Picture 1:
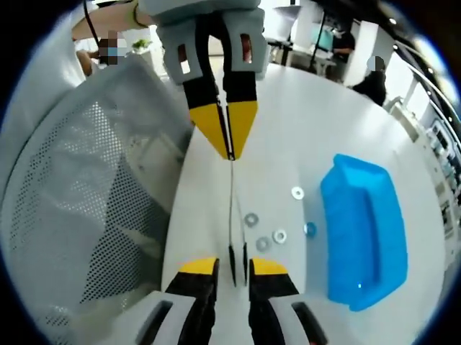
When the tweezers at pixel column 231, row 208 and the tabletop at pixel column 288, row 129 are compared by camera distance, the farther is the tabletop.
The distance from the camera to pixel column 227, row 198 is 173 millimetres.
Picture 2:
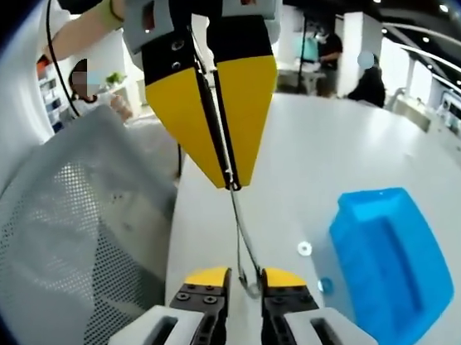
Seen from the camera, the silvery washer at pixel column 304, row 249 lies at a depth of 164 millimetres.
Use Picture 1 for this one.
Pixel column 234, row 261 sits 139 millimetres from the camera.
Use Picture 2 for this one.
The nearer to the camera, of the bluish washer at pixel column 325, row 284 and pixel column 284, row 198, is the bluish washer at pixel column 325, row 284.
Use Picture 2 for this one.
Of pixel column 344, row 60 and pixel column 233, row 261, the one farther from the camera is pixel column 344, row 60.
